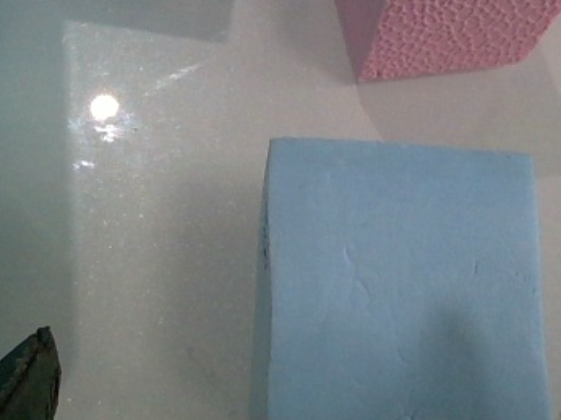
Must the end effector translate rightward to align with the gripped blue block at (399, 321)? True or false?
true
